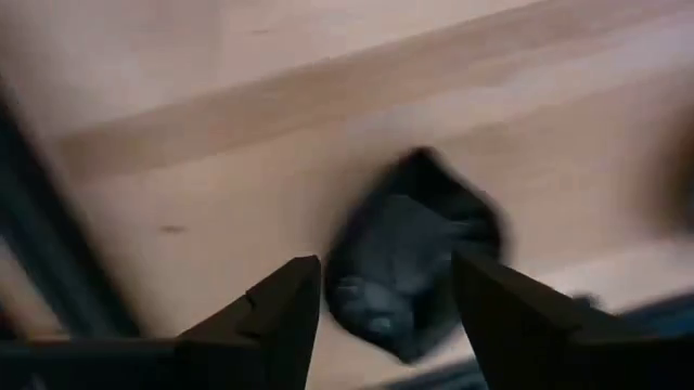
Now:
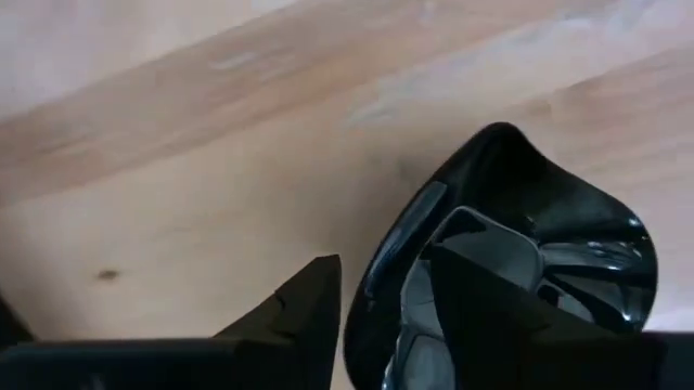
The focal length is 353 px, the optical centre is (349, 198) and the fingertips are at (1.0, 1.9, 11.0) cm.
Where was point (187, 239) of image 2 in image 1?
[225, 210]
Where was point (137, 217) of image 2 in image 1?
[194, 191]
